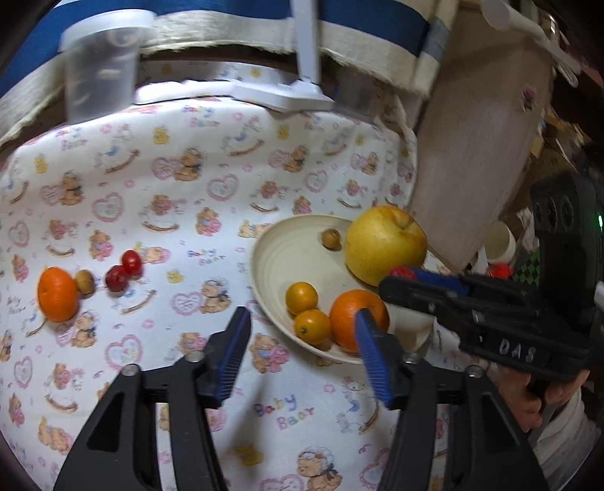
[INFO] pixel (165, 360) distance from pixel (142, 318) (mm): 46
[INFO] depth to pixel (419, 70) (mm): 196
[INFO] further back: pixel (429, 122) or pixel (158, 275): pixel (429, 122)
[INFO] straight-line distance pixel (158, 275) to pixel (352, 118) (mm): 324
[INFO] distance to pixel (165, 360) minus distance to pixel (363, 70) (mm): -72
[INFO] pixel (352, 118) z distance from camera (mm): 296
